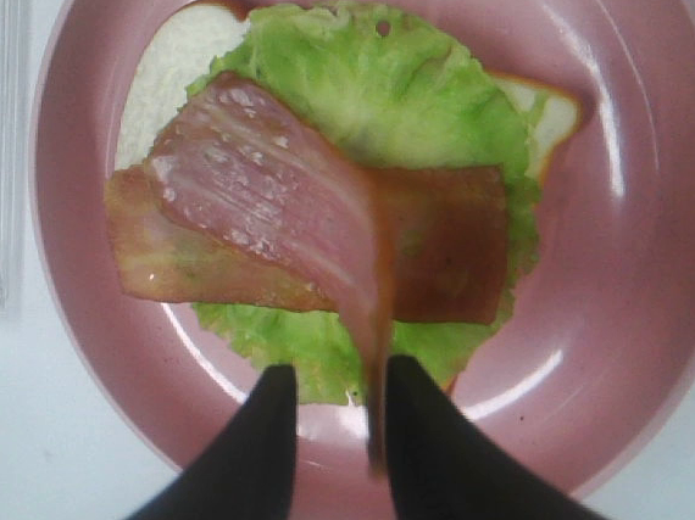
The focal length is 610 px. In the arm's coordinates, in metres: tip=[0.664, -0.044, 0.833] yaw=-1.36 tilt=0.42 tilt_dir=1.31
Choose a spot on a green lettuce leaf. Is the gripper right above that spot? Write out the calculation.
Green lettuce leaf: at (384, 83)
Going straight down, the gripper lands at: (396, 327)
Gap right in the image ≈ -0.005 m
Gap up in the image ≈ 0.067 m
Image right, in the arm's axes = (cos(yaw), sin(yaw)) = (cos(-1.36), sin(-1.36)) = (0.209, -0.978)
Image up, in the arm's axes = (-sin(yaw), cos(yaw)) = (0.978, 0.209)
Move = gap right × image right + gap up × image up = -0.005 × (0.209, -0.978) + 0.067 × (0.978, 0.209) = (0.064, 0.019) m
Goal = tip + move = (0.664, -0.044) + (0.064, 0.019) = (0.728, -0.025) m
Length of the move = √(0.064² + 0.019²) = 0.067 m
Lined up (within 0.02 m)? 0.067 ≥ 0.02, so no
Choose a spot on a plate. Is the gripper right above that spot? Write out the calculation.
Plate: at (601, 348)
Going straight down, the gripper lands at: (396, 327)
Gap right in the image ≈ 0.054 m
Gap up in the image ≈ -0.004 m
Image right, in the arm's axes = (cos(yaw), sin(yaw)) = (cos(-1.36), sin(-1.36)) = (0.209, -0.978)
Image up, in the arm's axes = (-sin(yaw), cos(yaw)) = (0.978, 0.209)
Move = gap right × image right + gap up × image up = 0.054 × (0.209, -0.978) + (-0.004) × (0.978, 0.209) = (0.007, -0.054) m
Goal = tip + move = (0.664, -0.044) + (0.007, -0.054) = (0.671, -0.098) m
Length of the move = √(0.007² + (-0.054)²) = 0.054 m
Lined up (within 0.02 m)? 0.054 ≥ 0.02, so no
